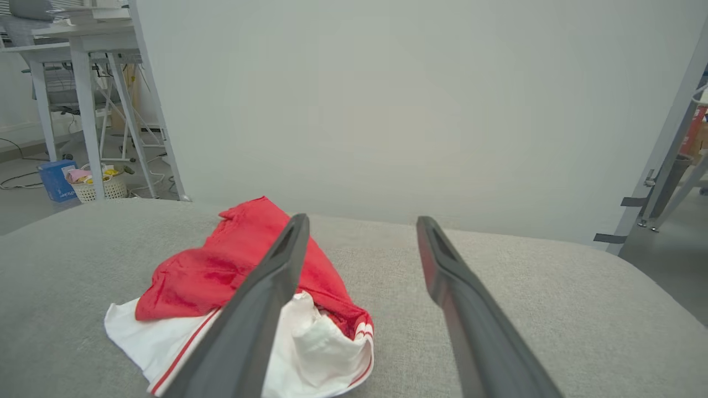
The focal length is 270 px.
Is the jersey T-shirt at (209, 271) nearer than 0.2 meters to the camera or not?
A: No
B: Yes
A
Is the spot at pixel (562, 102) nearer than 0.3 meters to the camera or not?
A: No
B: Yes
A
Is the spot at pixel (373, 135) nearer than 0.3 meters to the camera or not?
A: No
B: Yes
A
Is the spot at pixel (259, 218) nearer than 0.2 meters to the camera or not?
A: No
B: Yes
A
